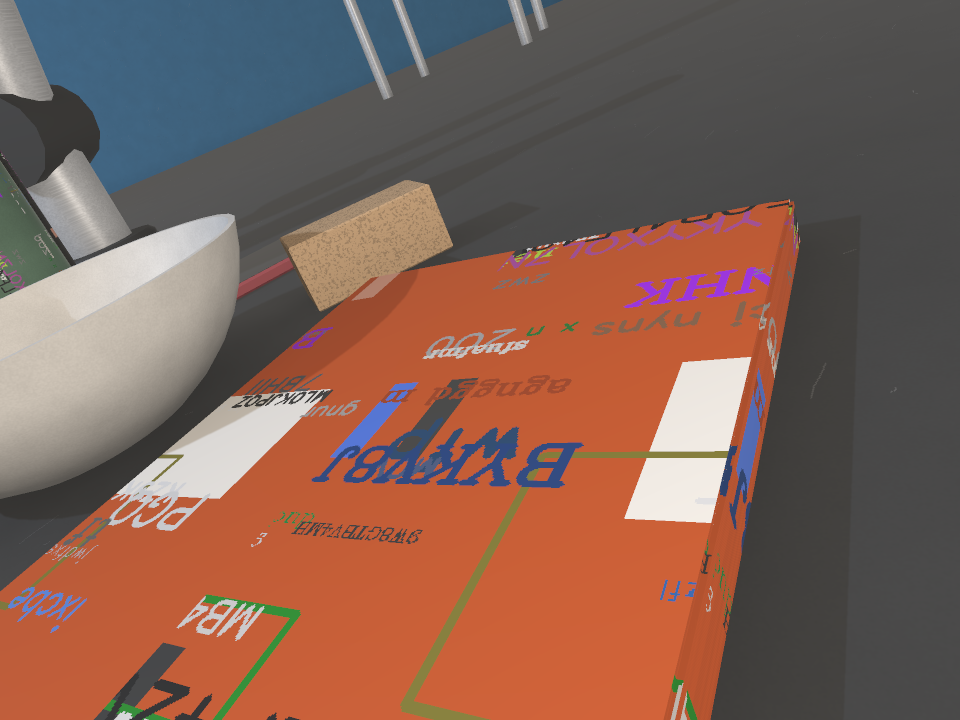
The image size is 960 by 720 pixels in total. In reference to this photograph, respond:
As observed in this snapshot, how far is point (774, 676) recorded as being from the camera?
0.099 m

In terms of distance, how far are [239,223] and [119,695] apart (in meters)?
0.655

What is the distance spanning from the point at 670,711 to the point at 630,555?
0.087 feet

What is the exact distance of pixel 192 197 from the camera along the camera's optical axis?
1.245 metres

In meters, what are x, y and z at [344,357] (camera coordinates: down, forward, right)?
(-0.001, 0.229, -0.045)

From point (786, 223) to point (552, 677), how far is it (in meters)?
0.154

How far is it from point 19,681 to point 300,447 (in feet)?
0.248

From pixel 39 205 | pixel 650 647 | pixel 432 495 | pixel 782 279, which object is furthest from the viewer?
pixel 39 205

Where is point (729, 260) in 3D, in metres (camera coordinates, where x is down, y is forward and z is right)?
(-0.027, 0.188, 0.068)

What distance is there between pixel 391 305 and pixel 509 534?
0.150 m

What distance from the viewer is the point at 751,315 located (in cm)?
15.8

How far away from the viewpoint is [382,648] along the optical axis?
110 millimetres

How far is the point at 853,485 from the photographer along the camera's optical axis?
12.3 centimetres

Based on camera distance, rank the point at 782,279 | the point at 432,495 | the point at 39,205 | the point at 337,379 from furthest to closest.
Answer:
1. the point at 39,205
2. the point at 337,379
3. the point at 782,279
4. the point at 432,495

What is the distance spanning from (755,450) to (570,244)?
0.127m

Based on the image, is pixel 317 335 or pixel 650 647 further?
pixel 317 335

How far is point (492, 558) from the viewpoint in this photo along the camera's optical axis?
0.119 metres

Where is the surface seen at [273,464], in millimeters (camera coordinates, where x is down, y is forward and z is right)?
(27, 180, -54)

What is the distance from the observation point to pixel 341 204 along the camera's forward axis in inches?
23.21

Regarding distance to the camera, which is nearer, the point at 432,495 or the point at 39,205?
the point at 432,495

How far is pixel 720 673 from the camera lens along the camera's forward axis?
0.102 metres

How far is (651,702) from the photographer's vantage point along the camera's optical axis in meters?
0.086

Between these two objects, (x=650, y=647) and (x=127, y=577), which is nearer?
(x=650, y=647)
